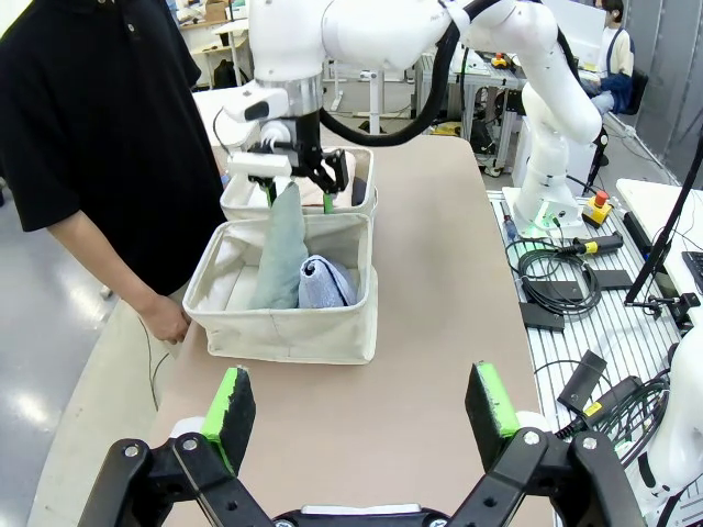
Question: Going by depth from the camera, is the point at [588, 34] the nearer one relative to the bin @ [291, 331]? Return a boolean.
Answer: false

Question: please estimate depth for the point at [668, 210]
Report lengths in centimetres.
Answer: 97.9 centimetres

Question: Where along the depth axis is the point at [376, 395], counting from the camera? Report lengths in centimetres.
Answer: 57.7 centimetres

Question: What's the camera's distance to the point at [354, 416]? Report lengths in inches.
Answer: 21.8 inches

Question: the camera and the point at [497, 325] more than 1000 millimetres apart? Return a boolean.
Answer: false

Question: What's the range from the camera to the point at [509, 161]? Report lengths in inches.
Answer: 103.2 inches

